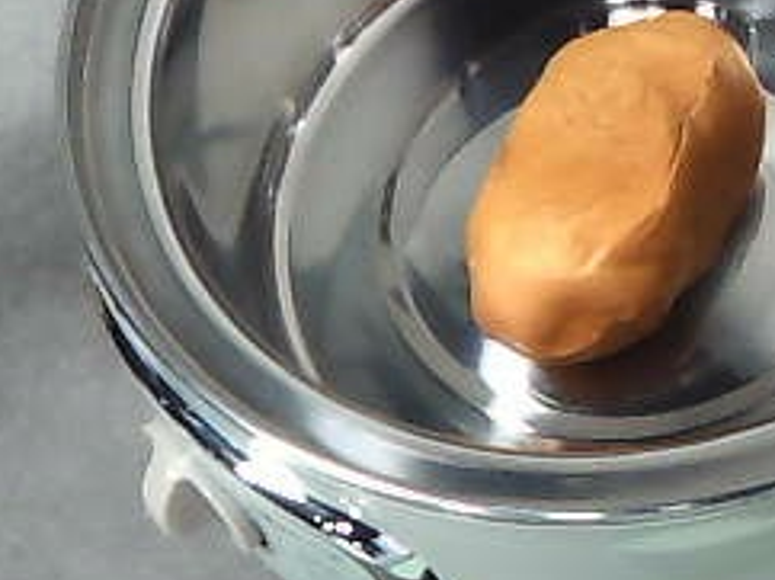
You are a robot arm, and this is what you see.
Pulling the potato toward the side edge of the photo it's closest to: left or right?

Right

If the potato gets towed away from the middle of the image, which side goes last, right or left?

Left

